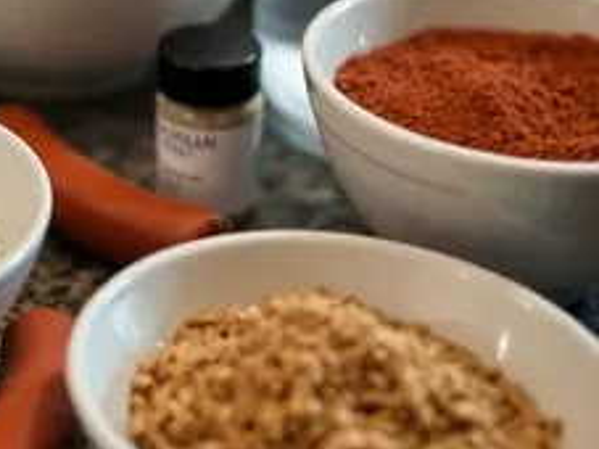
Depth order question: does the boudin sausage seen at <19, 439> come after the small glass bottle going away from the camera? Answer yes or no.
no
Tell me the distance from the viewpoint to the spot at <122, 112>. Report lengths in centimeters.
Estimated at 92.5 centimeters.
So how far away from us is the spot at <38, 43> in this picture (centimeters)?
90.1 centimeters, roughly.
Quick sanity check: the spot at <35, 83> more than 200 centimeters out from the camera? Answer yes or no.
no
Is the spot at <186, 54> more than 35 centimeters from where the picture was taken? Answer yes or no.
yes
